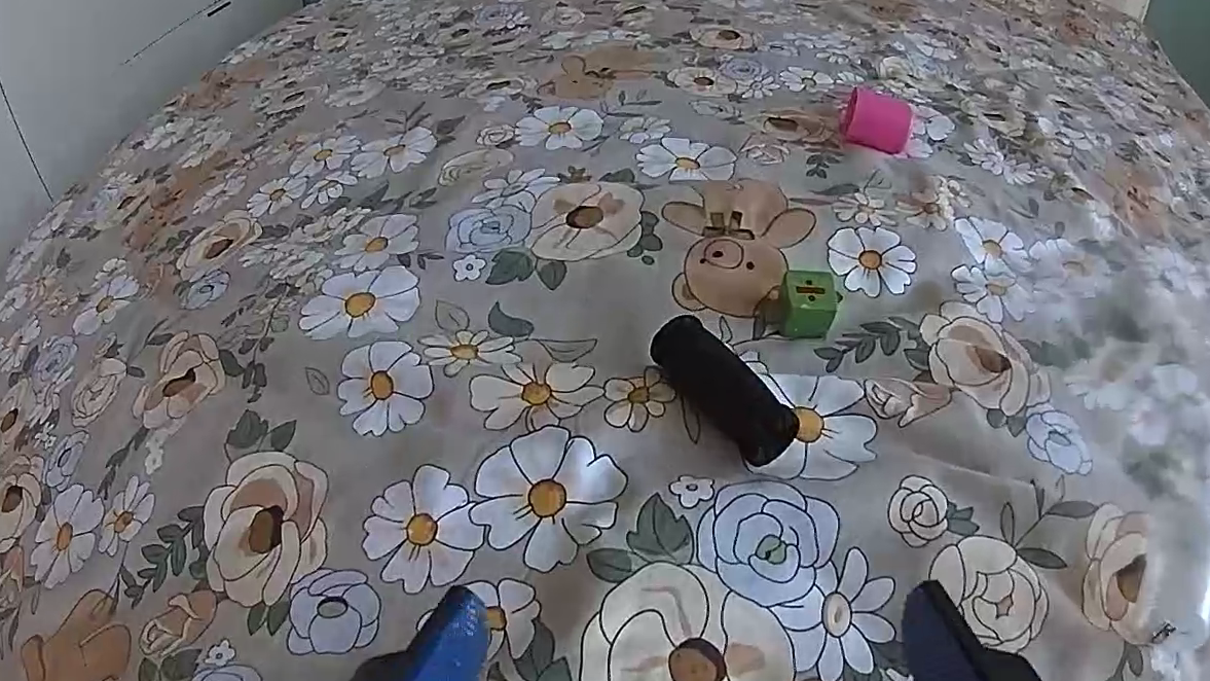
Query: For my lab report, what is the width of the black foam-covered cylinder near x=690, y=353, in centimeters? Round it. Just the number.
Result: 3
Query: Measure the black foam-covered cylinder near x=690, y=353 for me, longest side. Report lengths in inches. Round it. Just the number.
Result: 4
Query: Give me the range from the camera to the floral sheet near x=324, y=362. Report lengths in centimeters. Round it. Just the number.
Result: 33
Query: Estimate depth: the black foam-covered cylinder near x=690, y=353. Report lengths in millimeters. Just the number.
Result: 317
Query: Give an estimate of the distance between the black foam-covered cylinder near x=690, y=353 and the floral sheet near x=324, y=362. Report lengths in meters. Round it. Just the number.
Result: 0.22
